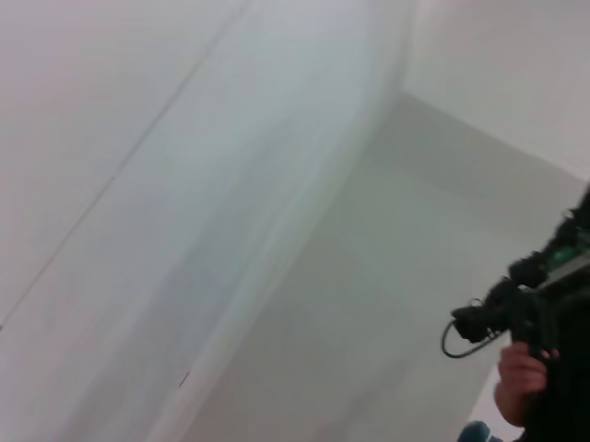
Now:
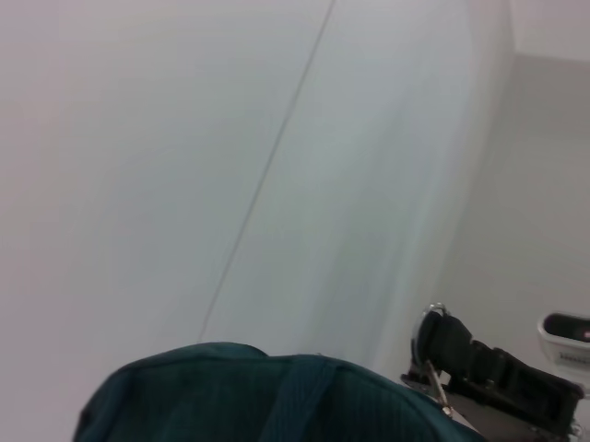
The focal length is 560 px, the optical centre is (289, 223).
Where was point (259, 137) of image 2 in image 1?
[121, 128]
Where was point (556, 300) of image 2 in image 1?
[371, 328]
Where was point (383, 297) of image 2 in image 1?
[217, 299]
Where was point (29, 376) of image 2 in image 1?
out of view
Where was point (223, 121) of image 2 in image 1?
[84, 104]
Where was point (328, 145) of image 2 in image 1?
[195, 147]
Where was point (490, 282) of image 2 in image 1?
[320, 299]
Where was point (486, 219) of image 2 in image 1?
[330, 241]
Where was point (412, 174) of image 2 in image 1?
[273, 188]
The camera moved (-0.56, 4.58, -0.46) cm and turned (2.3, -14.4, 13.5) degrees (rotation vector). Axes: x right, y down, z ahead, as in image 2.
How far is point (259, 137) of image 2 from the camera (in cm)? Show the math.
In image 1: (121, 128)
Lens distortion: small
Corrected for the turn = (121, 128) rotated by (-2.3, 14.4, -13.5) degrees = (252, 178)
Shift in y = 178 - 137 = 41 px
Pixels from centre = 178 - 223 = -45 px
Depth = (focal length * move down - pixels from centre * move ahead) / shift = (560 * 4.58 - (-45) * (-0.46)) / 41 = (2564.8 - 20.7) / 41 = 2544.1 / 41 = 62.1 cm
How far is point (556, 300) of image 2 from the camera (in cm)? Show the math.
In image 1: (371, 328)
Lens distortion: small
Corrected for the turn = (371, 328) rotated by (-2.3, 14.4, -13.5) degrees = (552, 319)
Shift in y = 319 - 300 = 19 px
Pixels from centre = 319 - 223 = 96 px
Depth = (focal length * move down - pixels from centre * move ahead) / shift = (560 * 4.58 - 96 * (-0.46)) / 19 = (2564.8 - (-44.16)) / 19 = 2608.96 / 19 = 137.3 cm
